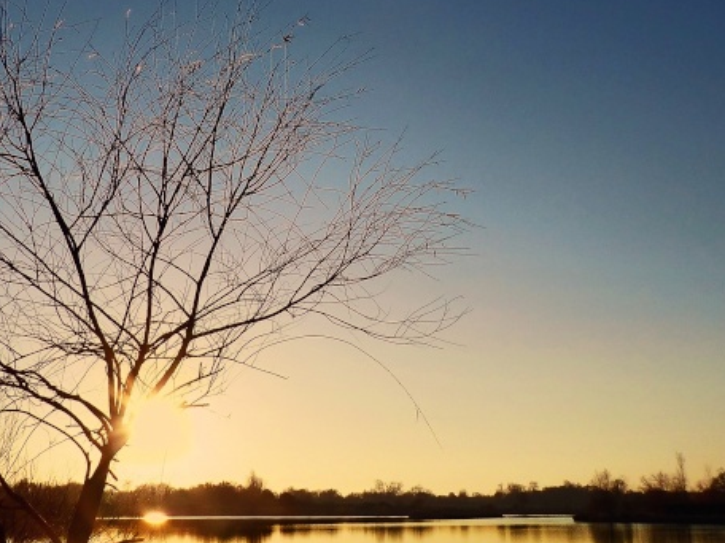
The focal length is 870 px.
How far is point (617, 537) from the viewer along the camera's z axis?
75.1 meters

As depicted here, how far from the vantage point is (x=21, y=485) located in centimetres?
1242

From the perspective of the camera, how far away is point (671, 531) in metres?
82.1

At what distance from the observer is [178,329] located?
501 cm

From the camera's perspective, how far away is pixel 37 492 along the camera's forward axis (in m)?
13.7

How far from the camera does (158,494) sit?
11.1m
